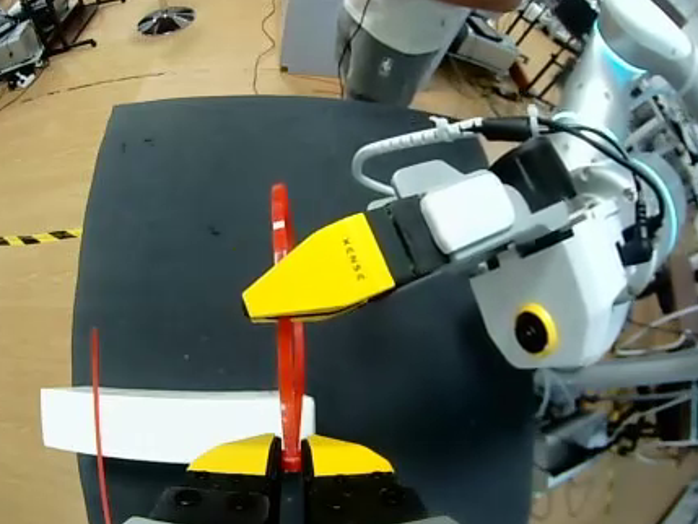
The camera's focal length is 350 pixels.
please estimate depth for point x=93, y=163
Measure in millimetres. It's about 1141mm away.
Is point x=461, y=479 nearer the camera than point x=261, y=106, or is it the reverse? The closer one is point x=461, y=479.
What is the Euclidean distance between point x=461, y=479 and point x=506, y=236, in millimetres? They're about 457mm apart.
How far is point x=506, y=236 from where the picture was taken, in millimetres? About 112mm from the camera.
